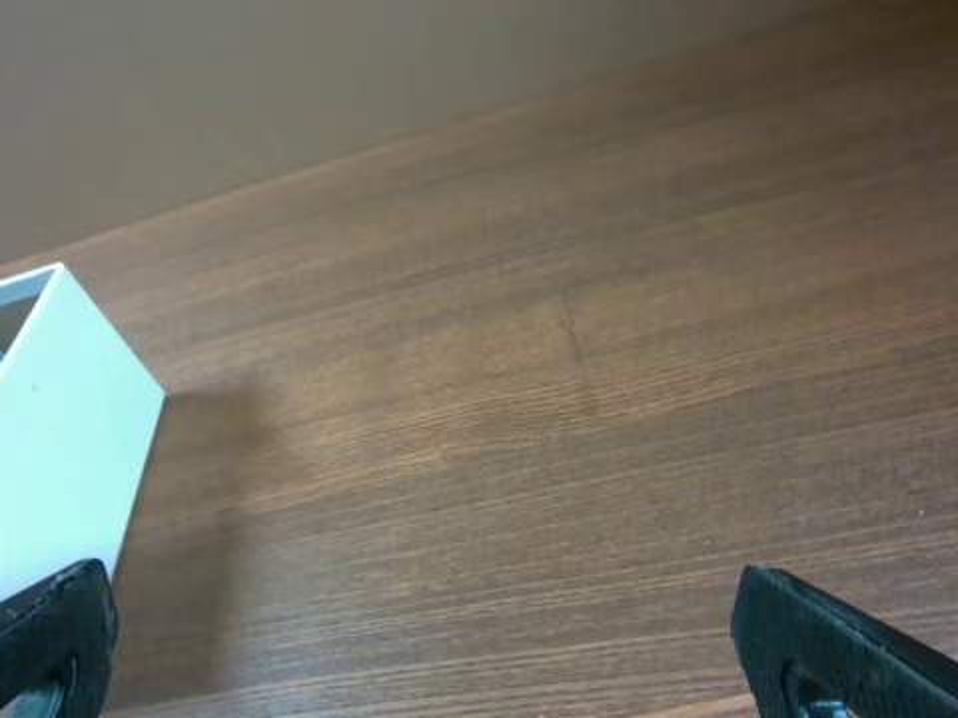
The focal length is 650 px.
Relative to the jaws, the side-to-side position of the box at (18, 509) is 17.2 cm to the left.
Only counting the approach direction, the box at (18, 509) is forward of the fingertip plane by 13.8 cm.
